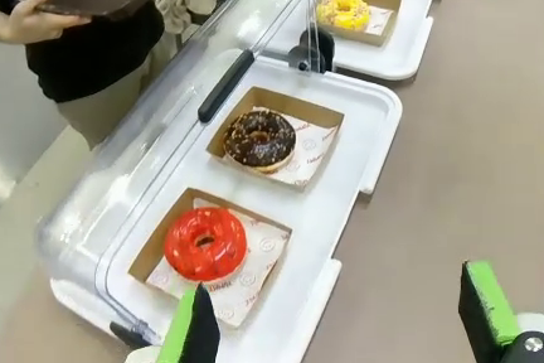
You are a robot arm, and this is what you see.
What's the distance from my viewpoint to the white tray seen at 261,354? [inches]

17.1

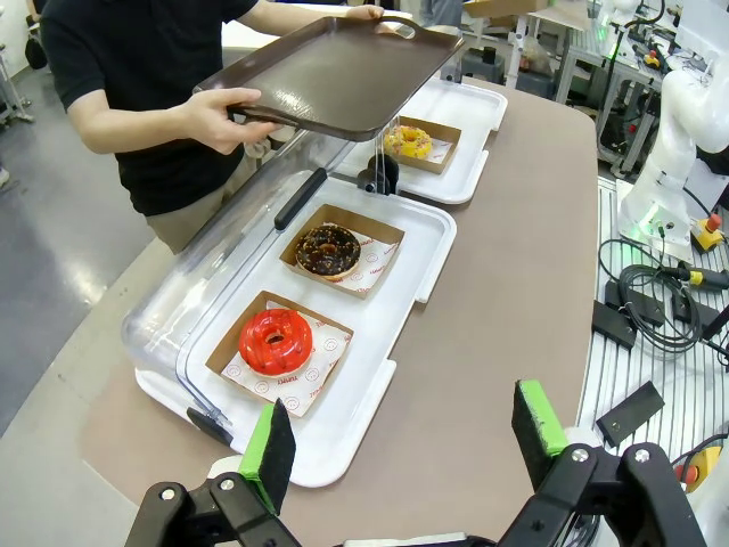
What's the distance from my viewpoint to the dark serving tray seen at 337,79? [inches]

21.5

